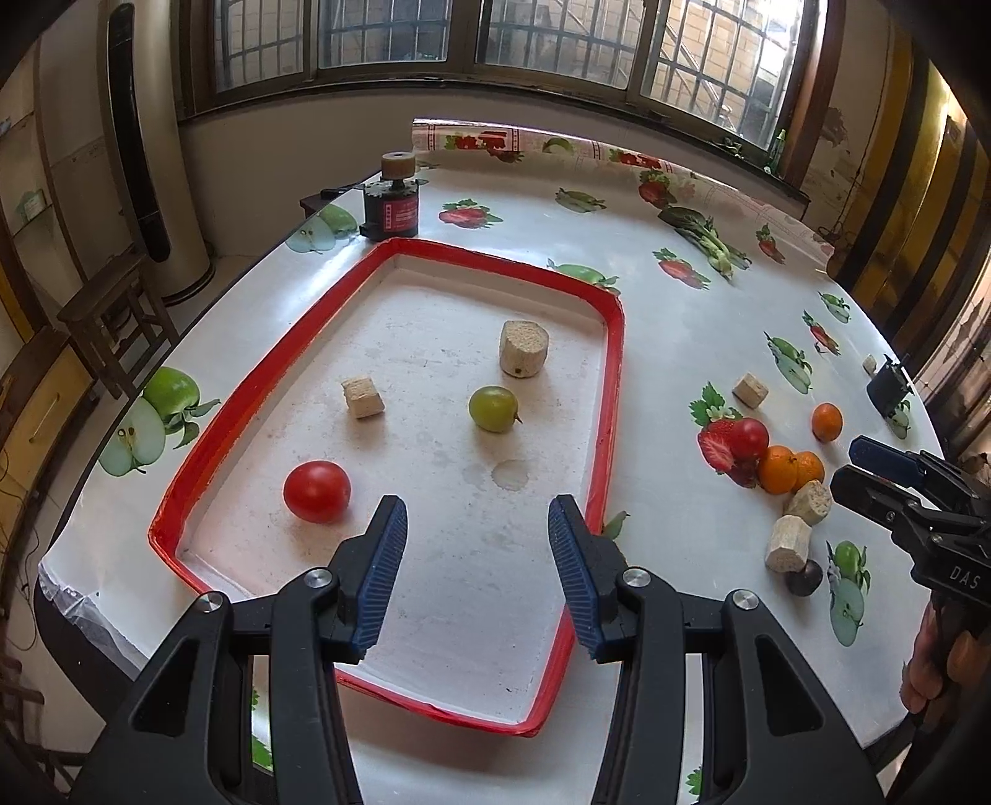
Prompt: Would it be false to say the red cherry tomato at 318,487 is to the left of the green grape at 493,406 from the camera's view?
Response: No.

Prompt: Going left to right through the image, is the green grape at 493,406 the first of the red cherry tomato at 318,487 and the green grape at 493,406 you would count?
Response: No.

